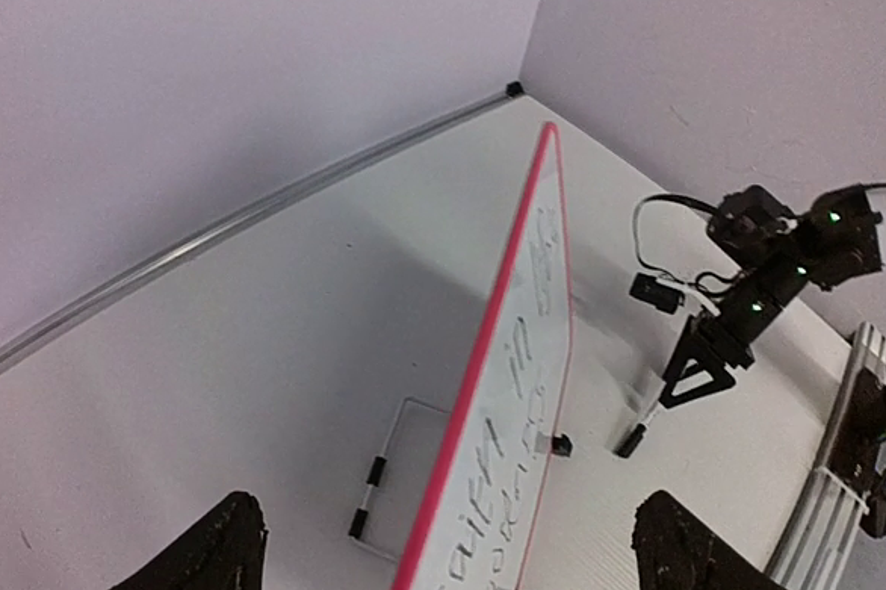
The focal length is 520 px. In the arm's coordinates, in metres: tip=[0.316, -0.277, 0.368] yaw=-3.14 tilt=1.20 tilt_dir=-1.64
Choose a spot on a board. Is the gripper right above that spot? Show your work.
Board: pixel (461, 563)
Going straight down, the gripper lands at: (412, 574)
Error right in the picture ≈ 0.029 m
Error up in the picture ≈ 0.014 m
Picture right, in the arm's axes = (cos(yaw), sin(yaw)) = (cos(-3.14), sin(-3.14)) = (-1.000, -0.002)
Picture up, in the arm's axes = (-sin(yaw), cos(yaw)) = (0.002, -1.000)
Move = error right · picture right + error up · picture up = 0.029 · (-1.000, -0.002) + 0.014 · (0.002, -1.000) = (-0.029, -0.014) m
Target = tip + move = (0.316, -0.277) + (-0.029, -0.014) = (0.287, -0.291) m
Distance to move = √((-0.029)² + (-0.014)²) = 0.032 m
Lined up (within 0.02 m)? 0.032 ≥ 0.02, so no
